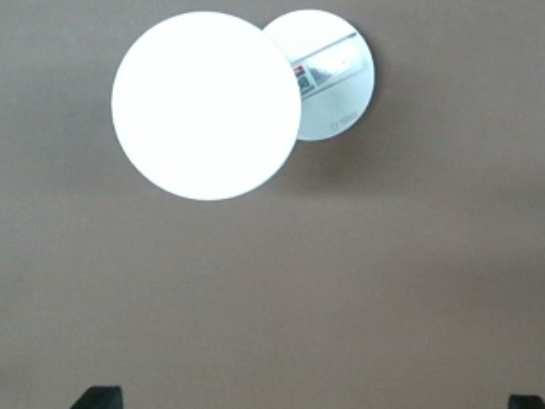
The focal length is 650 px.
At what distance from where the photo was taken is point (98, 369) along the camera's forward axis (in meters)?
0.705

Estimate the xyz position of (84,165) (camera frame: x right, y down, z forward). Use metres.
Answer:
(-0.183, -0.039, 0.671)

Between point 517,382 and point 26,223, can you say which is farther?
point 26,223

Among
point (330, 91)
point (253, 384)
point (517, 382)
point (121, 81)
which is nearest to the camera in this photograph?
point (121, 81)

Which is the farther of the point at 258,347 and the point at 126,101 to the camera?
the point at 258,347

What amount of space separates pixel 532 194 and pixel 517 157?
1.54 inches

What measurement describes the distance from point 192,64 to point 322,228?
27.1 cm

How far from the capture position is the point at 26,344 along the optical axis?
2.339ft

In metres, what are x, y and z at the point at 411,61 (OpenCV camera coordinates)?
(0.132, -0.136, 0.604)

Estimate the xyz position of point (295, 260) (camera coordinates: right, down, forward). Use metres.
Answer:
(0.024, 0.055, 0.651)

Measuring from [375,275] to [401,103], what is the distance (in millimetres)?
170

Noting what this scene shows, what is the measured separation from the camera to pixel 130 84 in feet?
1.368

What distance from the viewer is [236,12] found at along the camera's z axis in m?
0.623

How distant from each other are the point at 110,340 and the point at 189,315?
88 mm

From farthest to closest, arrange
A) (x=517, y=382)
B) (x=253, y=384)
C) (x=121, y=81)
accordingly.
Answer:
(x=253, y=384) → (x=517, y=382) → (x=121, y=81)

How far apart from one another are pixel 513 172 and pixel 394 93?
0.138 meters

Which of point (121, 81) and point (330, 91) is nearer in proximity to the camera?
point (121, 81)

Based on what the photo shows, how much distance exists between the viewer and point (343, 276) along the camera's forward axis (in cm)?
64.6

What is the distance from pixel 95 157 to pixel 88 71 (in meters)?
0.083

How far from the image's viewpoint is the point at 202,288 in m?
0.671

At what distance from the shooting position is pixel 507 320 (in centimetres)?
62.7

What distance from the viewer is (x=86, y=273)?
0.689 m

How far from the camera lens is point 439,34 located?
1.953ft
